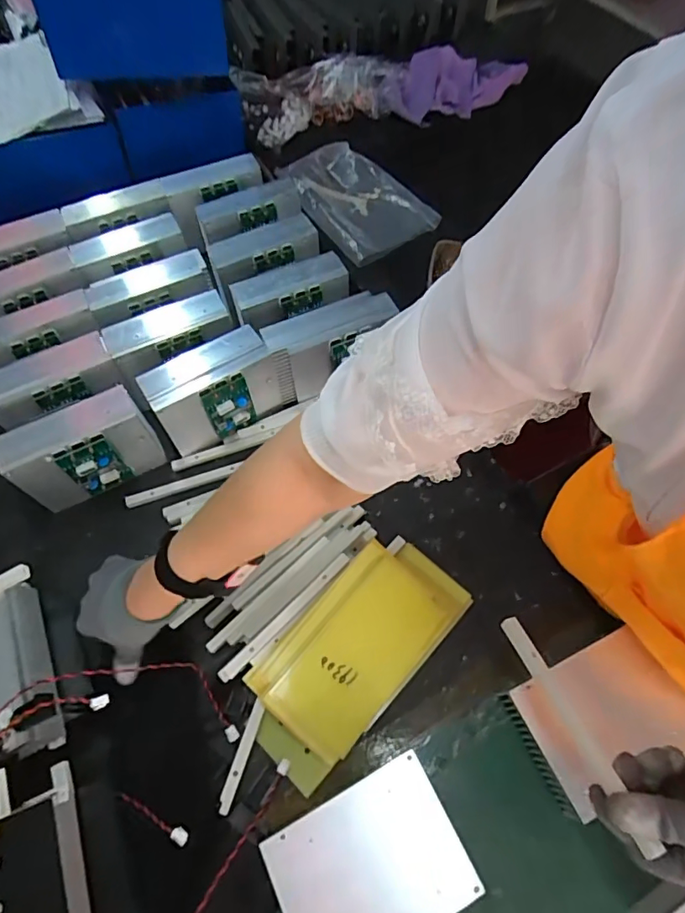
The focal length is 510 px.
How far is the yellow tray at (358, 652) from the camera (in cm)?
56.6
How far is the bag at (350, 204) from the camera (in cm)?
91.2
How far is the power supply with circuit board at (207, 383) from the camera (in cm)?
67.4
